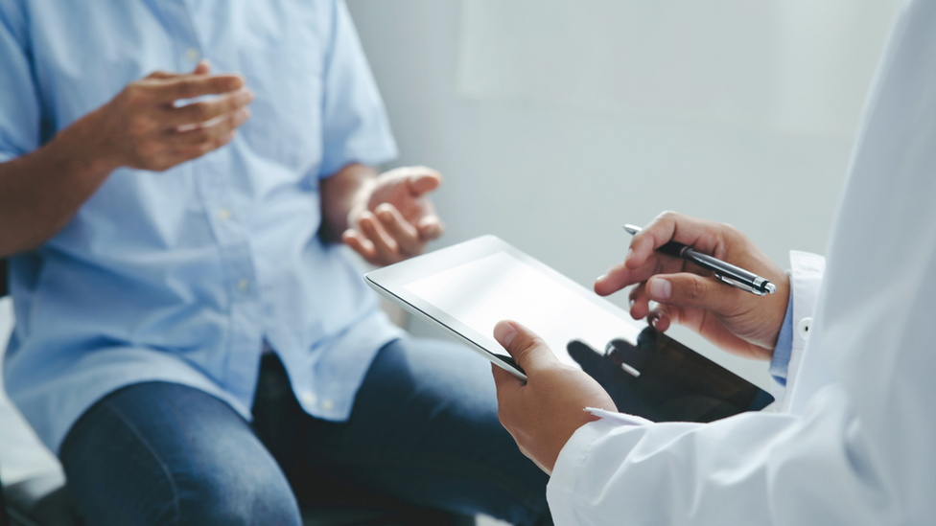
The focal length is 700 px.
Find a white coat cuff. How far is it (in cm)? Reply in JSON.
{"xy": [803, 306], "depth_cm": 46.5}
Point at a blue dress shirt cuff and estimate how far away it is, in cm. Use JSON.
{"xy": [783, 347], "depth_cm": 48.1}
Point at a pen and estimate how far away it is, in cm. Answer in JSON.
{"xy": [714, 266], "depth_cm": 46.2}
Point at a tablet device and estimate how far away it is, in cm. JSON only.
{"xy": [566, 328], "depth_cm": 47.3}
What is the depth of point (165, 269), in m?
0.58
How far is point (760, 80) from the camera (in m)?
0.72
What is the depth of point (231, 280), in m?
0.61
